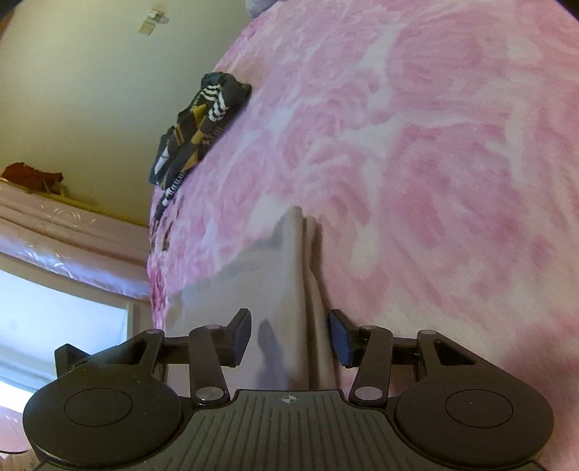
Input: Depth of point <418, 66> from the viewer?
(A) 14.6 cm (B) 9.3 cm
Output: A
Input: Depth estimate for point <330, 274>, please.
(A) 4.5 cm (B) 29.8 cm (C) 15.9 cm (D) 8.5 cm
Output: C
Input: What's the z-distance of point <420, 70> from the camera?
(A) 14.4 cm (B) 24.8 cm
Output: A
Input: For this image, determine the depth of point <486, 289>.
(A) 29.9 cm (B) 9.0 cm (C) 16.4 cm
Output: B
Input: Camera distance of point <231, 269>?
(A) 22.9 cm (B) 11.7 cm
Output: A
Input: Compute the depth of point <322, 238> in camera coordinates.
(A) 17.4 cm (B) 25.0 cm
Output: A
